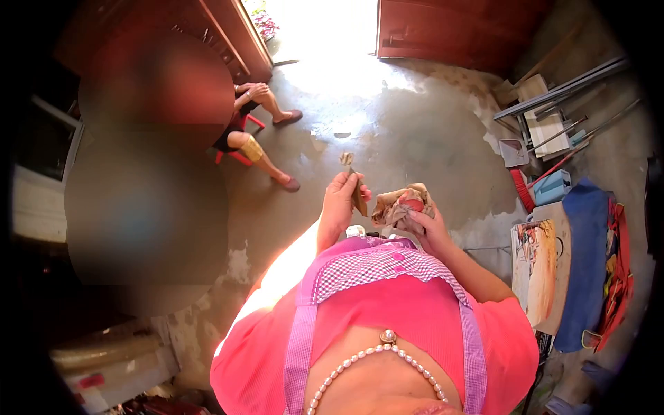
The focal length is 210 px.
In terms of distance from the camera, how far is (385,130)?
1.37 meters

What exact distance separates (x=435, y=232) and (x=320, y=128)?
4.070 ft

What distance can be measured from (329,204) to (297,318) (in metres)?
0.23

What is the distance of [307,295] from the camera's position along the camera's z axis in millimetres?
239

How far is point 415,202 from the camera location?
1.275ft

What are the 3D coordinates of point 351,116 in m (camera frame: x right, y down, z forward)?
(0.110, -0.601, 1.391)

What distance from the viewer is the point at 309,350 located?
6.76 inches

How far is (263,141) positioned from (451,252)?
1.55 m

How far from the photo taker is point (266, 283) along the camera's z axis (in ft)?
1.19

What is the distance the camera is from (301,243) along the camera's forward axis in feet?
1.30

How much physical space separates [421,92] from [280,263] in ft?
5.23

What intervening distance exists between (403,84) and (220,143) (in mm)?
1399

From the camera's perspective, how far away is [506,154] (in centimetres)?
118.4

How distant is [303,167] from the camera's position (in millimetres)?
1390

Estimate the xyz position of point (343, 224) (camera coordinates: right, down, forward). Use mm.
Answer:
(15, 41, 403)

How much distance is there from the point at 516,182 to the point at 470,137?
1.663ft

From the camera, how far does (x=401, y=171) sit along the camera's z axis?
1.33m

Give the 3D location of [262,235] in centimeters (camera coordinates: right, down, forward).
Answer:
(-47.4, 21.3, 133.0)
